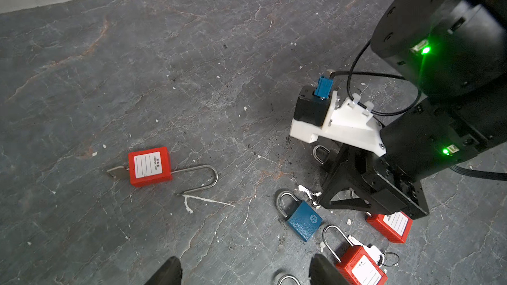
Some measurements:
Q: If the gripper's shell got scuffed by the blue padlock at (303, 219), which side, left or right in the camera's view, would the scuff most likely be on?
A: Right
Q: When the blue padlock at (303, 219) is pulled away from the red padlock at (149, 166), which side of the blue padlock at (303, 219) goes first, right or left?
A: Right
